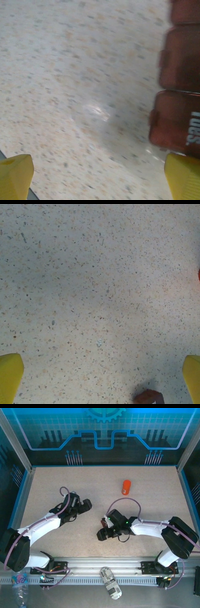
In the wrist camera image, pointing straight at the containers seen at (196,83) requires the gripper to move up.
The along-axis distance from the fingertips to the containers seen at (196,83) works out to 0.7cm.
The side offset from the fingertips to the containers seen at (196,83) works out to 4.7cm right.
